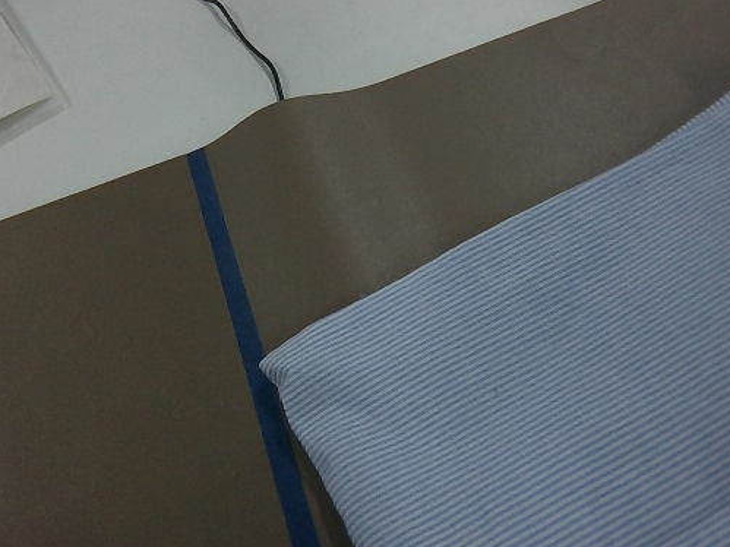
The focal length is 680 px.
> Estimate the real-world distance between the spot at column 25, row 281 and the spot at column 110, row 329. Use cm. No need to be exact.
6
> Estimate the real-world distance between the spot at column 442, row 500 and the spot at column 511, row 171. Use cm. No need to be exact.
16
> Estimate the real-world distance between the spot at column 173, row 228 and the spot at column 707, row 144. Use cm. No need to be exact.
26
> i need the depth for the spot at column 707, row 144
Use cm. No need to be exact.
31
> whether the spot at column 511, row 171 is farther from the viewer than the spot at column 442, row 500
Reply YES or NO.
YES
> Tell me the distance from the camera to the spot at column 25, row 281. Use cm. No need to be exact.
33
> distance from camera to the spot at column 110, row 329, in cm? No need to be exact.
31
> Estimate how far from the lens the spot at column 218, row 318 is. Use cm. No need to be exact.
31
